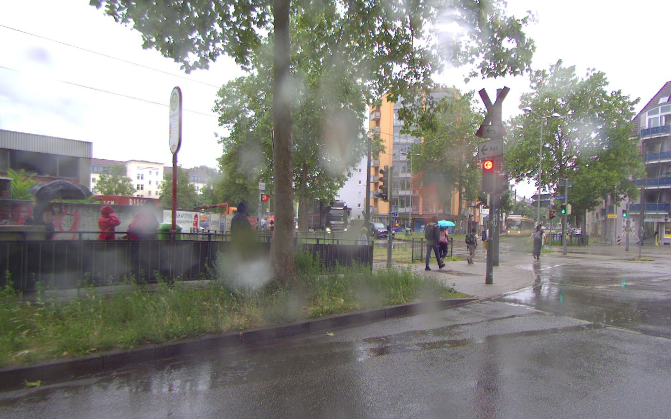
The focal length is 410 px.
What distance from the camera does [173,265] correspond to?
735 centimetres

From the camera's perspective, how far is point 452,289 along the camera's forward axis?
8.70 metres

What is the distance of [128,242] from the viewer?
686 centimetres

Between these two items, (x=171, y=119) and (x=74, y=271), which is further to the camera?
(x=171, y=119)

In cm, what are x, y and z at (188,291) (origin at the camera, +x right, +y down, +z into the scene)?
(-248, 134, 681)

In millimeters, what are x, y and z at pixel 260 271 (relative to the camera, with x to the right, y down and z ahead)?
(-1235, 981, 6670)

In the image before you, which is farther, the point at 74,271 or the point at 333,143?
the point at 333,143

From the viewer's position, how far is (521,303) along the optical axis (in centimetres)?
747

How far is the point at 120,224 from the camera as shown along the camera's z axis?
24.4 feet

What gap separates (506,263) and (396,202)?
52.0m

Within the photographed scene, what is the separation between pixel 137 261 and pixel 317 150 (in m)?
21.7

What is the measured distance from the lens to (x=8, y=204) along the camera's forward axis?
13.9 metres

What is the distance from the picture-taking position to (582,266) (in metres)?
14.3

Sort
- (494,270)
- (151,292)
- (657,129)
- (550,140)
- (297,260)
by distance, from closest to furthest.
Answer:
1. (151,292)
2. (297,260)
3. (494,270)
4. (550,140)
5. (657,129)

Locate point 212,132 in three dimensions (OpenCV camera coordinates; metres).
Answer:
(-7.96, -4.82, 26.48)

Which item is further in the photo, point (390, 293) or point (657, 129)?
point (657, 129)

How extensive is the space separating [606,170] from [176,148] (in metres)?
36.0

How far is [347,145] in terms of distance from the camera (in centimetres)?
3153

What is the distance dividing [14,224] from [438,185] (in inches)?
2110

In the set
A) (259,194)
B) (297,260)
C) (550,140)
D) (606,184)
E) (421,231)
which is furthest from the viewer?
(550,140)

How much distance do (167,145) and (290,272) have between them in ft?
10.6

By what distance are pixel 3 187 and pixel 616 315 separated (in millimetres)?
42014

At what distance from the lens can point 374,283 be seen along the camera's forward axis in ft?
27.4
